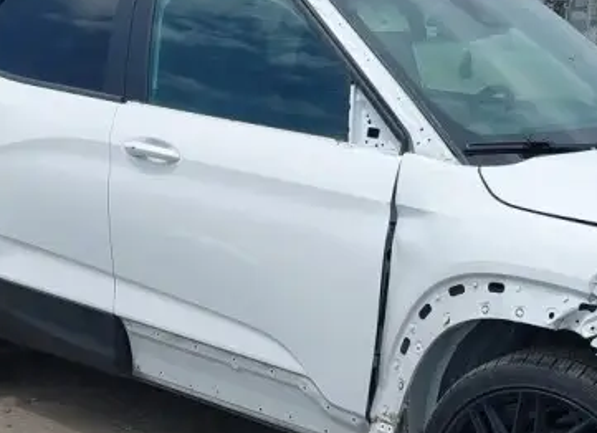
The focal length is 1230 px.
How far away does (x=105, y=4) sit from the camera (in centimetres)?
458

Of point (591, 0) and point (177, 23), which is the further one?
point (591, 0)

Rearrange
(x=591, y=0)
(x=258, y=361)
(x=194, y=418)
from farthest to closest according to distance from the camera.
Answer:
1. (x=591, y=0)
2. (x=194, y=418)
3. (x=258, y=361)

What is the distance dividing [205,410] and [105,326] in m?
0.92

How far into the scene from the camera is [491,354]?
143 inches

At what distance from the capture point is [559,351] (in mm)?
3377

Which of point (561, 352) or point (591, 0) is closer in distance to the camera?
point (561, 352)

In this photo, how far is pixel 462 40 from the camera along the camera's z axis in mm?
4221

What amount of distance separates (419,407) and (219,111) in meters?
1.21

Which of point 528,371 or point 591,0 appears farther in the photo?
point 591,0

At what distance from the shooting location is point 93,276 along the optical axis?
14.7 feet

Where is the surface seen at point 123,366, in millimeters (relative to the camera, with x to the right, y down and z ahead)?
(-643, 549, 4501)

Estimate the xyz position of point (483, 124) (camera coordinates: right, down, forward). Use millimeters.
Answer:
(569, -280, 3815)

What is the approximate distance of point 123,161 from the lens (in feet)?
14.1

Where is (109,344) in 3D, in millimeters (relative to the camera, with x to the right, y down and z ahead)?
(-688, 469, 4487)

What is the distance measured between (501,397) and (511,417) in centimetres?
7

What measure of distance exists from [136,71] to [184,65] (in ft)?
0.68

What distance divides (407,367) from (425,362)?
0.06m

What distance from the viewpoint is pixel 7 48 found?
192 inches

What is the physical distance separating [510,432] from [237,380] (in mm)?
1070

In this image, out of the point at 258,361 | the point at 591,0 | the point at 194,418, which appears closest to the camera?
the point at 258,361

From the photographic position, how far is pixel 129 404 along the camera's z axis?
530 centimetres

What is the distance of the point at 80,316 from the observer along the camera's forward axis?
14.9ft
